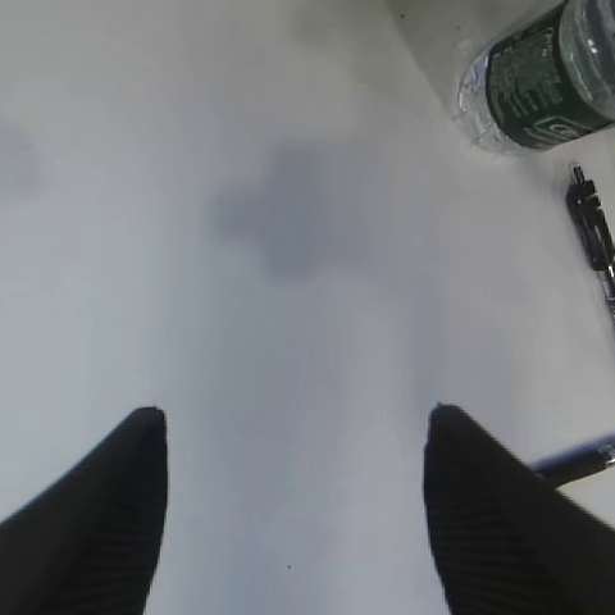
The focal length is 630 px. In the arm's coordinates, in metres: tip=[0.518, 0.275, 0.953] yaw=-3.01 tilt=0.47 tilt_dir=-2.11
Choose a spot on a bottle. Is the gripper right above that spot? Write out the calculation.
Bottle: at (597, 64)
Where the gripper would land: (178, 353)
Gap right in the image: about 0.144 m
Gap up in the image: about 0.116 m
Image right, in the arm's axes = (cos(yaw), sin(yaw)) = (cos(-3.01), sin(-3.01)) = (-0.991, -0.131)
Image up, in the arm's axes = (-sin(yaw), cos(yaw)) = (0.131, -0.991)
Move = gap right * image right + gap up * image up = 0.144 * (-0.991, -0.131) + 0.116 * (0.131, -0.991) = (-0.128, -0.134) m
Goal = tip + move = (0.518, 0.275) + (-0.128, -0.134) = (0.390, 0.141) m
Length of the move = sqrt((-0.128)^2 + (-0.134)^2) = 0.185 m
Lined up (within 0.02 m)? 0.185 >= 0.02, so no
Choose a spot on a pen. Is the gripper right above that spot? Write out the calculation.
Pen: at (583, 201)
Where the gripper would land: (178, 353)
Gap right in the image: about 0.216 m
Gap up in the image: about 0.078 m
Image right, in the arm's axes = (cos(yaw), sin(yaw)) = (cos(-3.01), sin(-3.01)) = (-0.991, -0.131)
Image up, in the arm's axes = (-sin(yaw), cos(yaw)) = (0.131, -0.991)
Move = gap right * image right + gap up * image up = 0.216 * (-0.991, -0.131) + 0.078 * (0.131, -0.991) = (-0.204, -0.106) m
Goal = tip + move = (0.518, 0.275) + (-0.204, -0.106) = (0.314, 0.169) m
Length of the move = sqrt((-0.204)^2 + (-0.106)^2) = 0.230 m
Lined up (within 0.02 m)? 0.230 >= 0.02, so no
